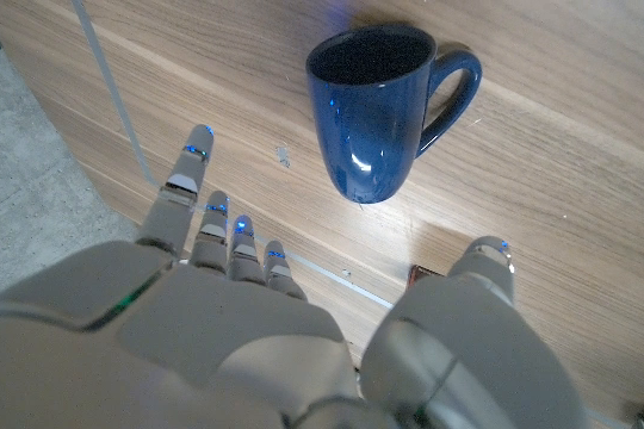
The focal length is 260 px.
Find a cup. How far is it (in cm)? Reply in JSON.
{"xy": [382, 105], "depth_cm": 15.8}
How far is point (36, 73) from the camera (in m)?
0.43
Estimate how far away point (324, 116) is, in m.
0.18
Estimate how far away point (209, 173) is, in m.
0.42
